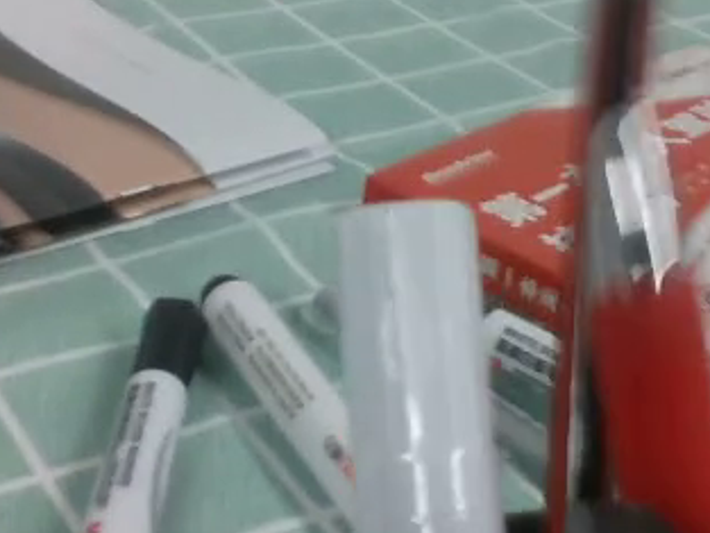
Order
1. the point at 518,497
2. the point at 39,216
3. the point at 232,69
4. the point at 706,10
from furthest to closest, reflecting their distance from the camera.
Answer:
the point at 706,10 → the point at 232,69 → the point at 39,216 → the point at 518,497

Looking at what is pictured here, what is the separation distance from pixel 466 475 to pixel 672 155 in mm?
322

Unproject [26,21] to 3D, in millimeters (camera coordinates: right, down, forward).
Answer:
(-127, -94, 533)

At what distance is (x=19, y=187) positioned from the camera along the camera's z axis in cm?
40.5

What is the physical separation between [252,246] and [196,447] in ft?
0.33

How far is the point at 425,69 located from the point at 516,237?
0.528ft

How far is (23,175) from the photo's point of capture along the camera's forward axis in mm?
412

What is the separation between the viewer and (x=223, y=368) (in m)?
0.35

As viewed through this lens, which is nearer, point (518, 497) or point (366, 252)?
point (366, 252)

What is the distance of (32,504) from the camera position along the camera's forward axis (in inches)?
11.87

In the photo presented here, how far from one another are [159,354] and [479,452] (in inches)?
8.40

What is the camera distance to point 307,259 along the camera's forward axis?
15.81 inches

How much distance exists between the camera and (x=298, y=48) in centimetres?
54.3

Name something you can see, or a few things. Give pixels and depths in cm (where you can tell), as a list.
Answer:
- white marker (425, 525): 12.5 cm
- pen (645, 237)

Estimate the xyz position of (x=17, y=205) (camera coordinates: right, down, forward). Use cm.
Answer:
(-9.7, -1.8, 39.5)

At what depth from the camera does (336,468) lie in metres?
0.30

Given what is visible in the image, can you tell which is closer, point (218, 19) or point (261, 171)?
point (261, 171)

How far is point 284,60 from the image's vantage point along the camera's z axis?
534 millimetres
